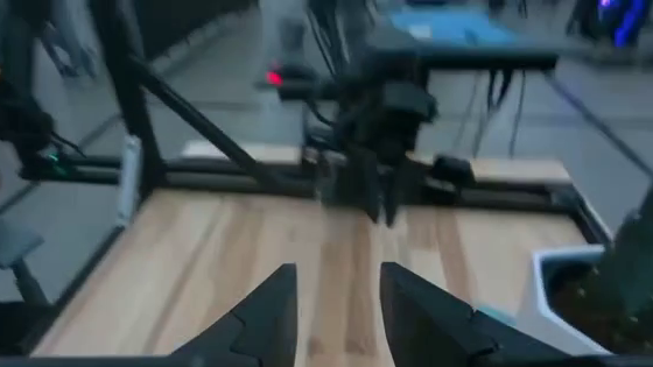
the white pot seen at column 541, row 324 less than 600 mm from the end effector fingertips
yes
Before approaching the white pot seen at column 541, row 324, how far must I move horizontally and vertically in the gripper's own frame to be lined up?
right 188 mm; down 142 mm
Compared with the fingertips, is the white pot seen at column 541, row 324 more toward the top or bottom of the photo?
bottom
